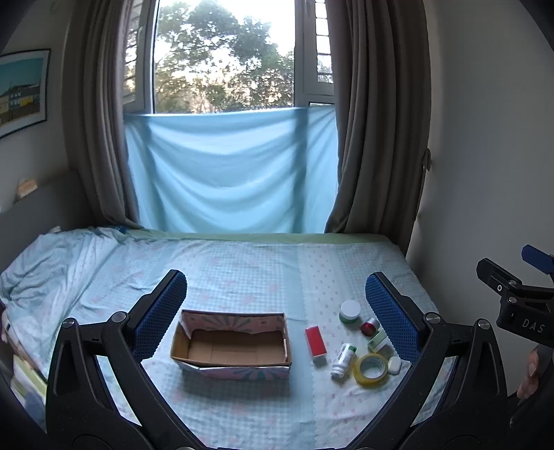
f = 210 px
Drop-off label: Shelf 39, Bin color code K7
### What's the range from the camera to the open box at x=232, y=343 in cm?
59.4

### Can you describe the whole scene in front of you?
You are facing a bed with a light checked cover, beneath a tall window with dark grey curtains. An open box sits on the bed, with several small items to its right, including a yellow ring-shaped object and a red rectangular one. Black gripper parts with blue pads show in the foreground, and another black device with a hand near it is at the right edge.

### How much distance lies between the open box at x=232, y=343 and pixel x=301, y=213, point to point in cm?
84.5

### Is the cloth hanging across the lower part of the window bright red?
No, the cloth hanging across the lower part of the window is light blue.

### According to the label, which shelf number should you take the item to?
Shelf 39

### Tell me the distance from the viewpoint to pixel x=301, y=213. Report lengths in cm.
126.2

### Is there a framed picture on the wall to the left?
Yes, there is.

